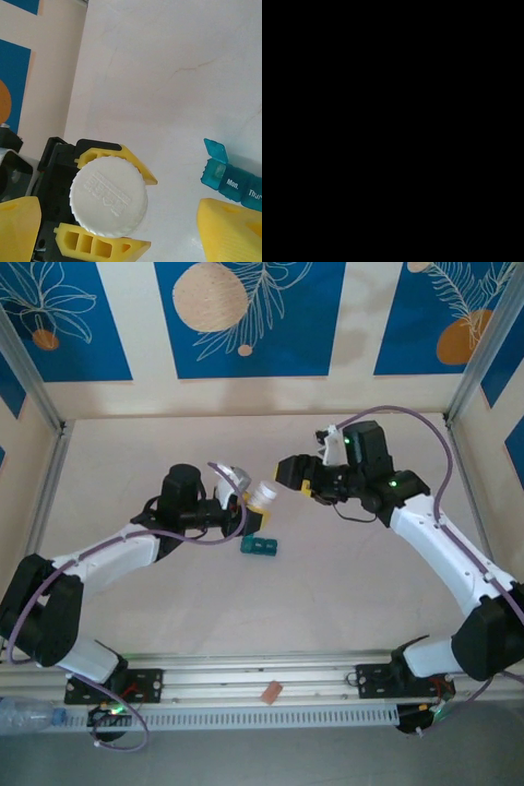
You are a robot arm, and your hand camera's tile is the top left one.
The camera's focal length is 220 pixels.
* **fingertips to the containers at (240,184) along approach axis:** 13.7cm
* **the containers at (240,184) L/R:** Right
